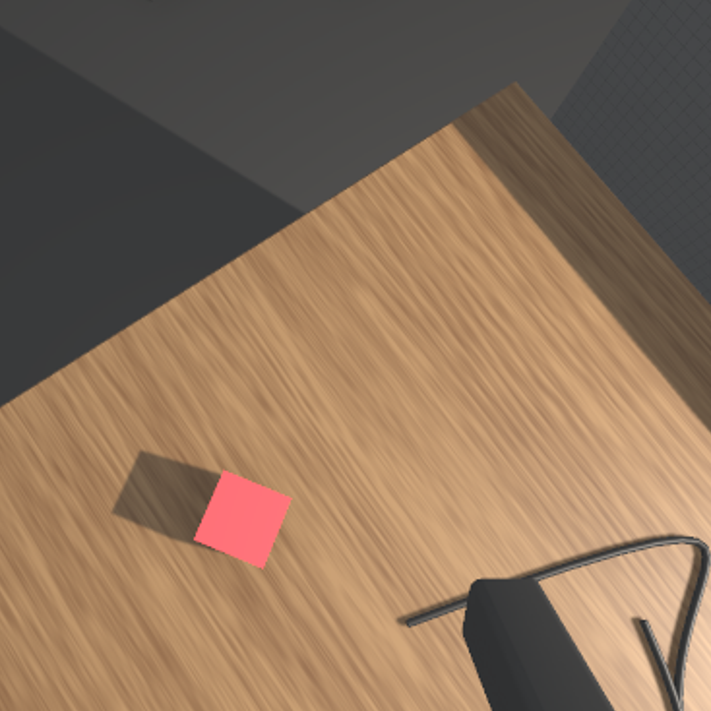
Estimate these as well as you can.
**How far are the gripper fingertips from the block?
A: 19.9 inches
B: 9.5 inches**
B: 9.5 inches

**The surface at (326, 250) within 32 inches of the fingers' ends?
A: Yes
B: No**
A: Yes

**Left or right: where is the surface at (374, 535) relative to the jaws?
A: right
B: left**
A: right

**In this picture, how far from the camera is the surface at (374, 535)?
A: 26.4 inches
B: 9.4 inches
C: 44.1 inches
D: 15.8 inches**
D: 15.8 inches

